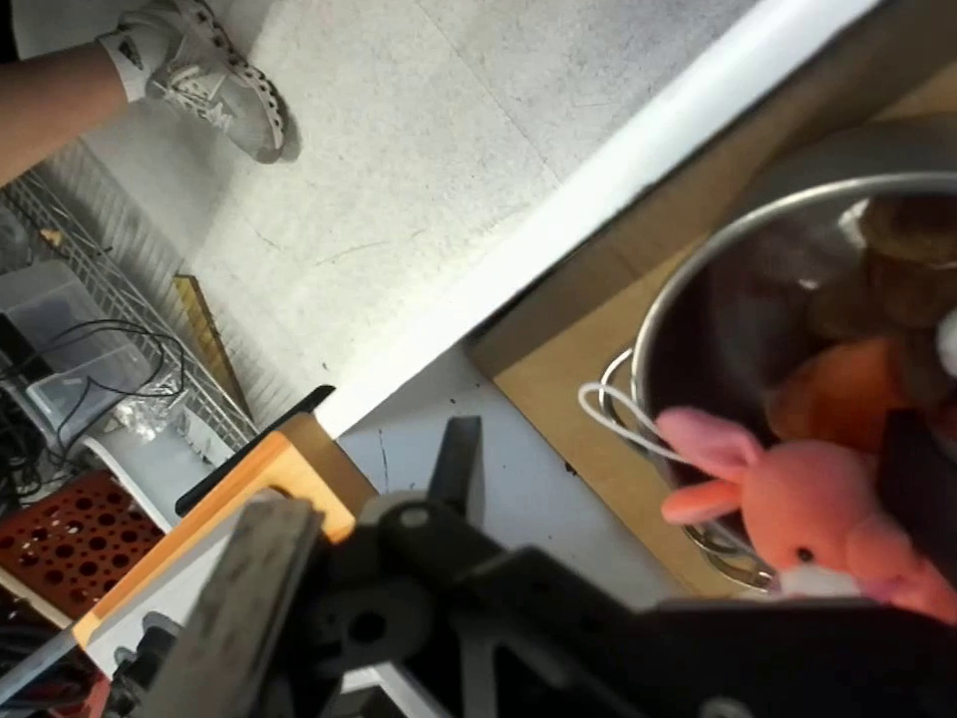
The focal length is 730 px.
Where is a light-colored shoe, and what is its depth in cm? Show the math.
Pixel: (207, 81)
Opposite edges: (177, 106), (239, 54)
Apparent size = √((239 − 177)² + (106 − 54)²) = 81 px
Actual size ≈ 10.2 cm
Depth = focal length × actual size / apparent size = 730 × 10.2 / 81 = 91.9 cm
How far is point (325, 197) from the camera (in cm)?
100.3
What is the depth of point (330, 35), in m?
0.858
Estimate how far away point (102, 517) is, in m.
1.131
